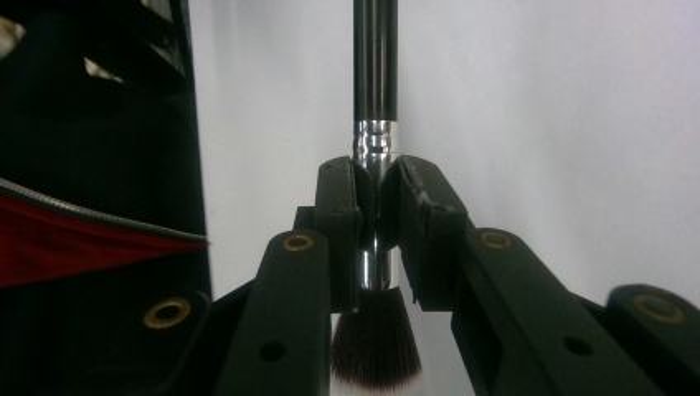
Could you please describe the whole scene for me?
A black robotic gripper is holding a brush by its shiny silver metal section, with the dark bristles pointing towards the bottom of the image. Behind it is a plain, pale surface. On the left there is a dark area with a red section edged by what looks like a zip.
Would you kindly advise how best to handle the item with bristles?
Grip it gently, avoiding the bristles.
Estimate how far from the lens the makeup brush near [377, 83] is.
10.7 cm
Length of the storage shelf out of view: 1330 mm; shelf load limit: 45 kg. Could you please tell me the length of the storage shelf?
The storage shelf is 1330 mm long.
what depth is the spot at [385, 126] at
10.8 cm
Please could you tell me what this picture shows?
It shows a black two-fingered gripper holding a dark-bristled brush over a pale surface.
